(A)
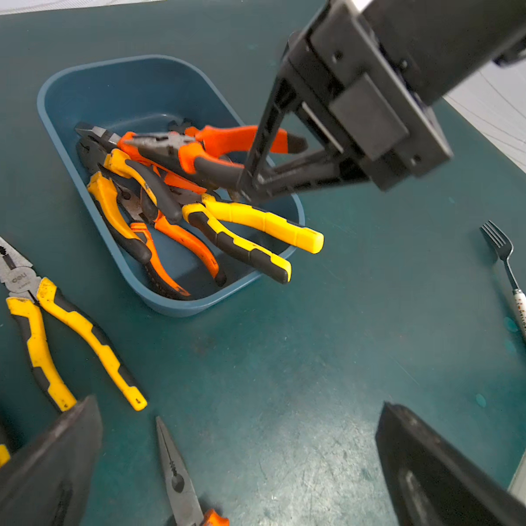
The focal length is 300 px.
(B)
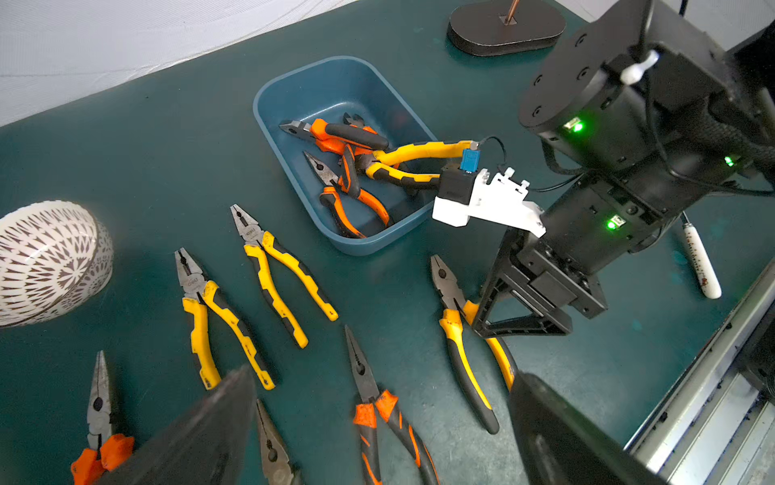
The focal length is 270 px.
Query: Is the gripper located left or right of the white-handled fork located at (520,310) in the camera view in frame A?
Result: left
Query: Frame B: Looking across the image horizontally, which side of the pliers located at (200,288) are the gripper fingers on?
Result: right
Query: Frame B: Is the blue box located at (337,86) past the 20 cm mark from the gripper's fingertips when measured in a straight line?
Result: yes
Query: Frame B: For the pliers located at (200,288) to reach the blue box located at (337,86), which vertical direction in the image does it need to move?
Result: up
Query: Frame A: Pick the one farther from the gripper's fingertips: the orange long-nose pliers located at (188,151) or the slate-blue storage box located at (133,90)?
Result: slate-blue storage box
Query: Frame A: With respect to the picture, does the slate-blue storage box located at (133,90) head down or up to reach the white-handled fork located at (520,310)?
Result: down
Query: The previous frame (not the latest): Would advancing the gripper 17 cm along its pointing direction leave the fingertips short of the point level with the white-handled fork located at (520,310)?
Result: yes
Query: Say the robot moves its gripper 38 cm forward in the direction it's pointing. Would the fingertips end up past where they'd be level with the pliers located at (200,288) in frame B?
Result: yes
